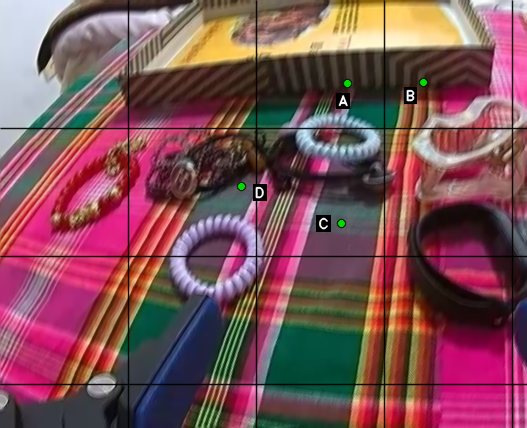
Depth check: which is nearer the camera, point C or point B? point C
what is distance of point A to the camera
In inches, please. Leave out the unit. 12.0
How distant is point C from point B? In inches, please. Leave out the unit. 5.9
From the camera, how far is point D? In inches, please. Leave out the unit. 10.0
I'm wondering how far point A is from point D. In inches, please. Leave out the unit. 4.9
